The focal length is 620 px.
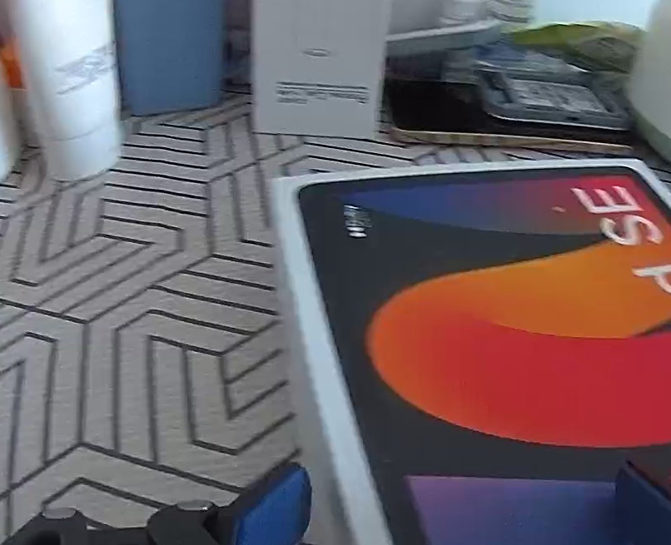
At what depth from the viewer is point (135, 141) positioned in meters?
0.355

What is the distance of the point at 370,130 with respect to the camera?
1.156 ft

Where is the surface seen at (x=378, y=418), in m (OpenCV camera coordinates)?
(0.011, 0.039, 0.165)

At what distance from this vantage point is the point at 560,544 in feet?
0.446

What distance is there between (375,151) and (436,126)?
0.041 meters

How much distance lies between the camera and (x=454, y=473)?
0.152 metres

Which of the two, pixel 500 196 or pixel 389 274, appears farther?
pixel 500 196

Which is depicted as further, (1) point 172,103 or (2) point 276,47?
(1) point 172,103

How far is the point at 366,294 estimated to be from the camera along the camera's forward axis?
7.90 inches

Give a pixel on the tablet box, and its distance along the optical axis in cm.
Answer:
(559, 364), 18.0 cm

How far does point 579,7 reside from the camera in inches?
16.95

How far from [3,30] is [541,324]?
38.9 centimetres

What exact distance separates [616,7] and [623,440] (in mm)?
406

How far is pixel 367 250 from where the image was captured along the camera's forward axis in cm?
21.7

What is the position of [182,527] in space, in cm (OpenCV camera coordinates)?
(-2.6, 3.9, 9.1)

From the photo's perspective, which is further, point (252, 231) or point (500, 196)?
point (252, 231)

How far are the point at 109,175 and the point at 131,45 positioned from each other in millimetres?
80

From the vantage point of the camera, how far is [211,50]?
36.0cm
